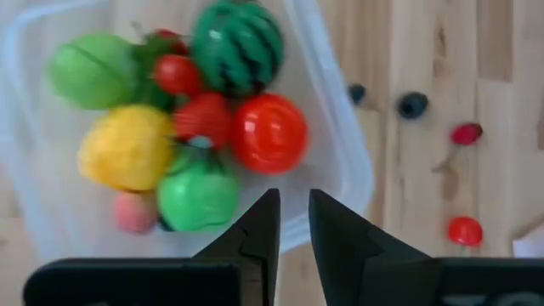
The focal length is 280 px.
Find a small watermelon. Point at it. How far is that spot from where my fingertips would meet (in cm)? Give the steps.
Where the fingertips would meet: pixel (299, 203), depth: about 11.0 cm
Small watermelon: pixel (236, 44), depth: about 15.4 cm
Ahead = object depth - fingertip depth = 15.4 - 11.0 = 4.4 cm
Right of the fingertips: about -3.1 cm
Down from the fingertips: about -8.1 cm
Distance = sqrt(ahead^2 + right^2 + down^2) = sqrt(4.4^2 + (-3.1)^2 + (-8.1)^2) = 9.7 cm
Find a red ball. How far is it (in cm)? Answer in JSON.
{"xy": [269, 133], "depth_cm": 16.9}
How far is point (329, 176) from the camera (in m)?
0.225
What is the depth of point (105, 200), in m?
0.193
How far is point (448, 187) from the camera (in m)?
0.246
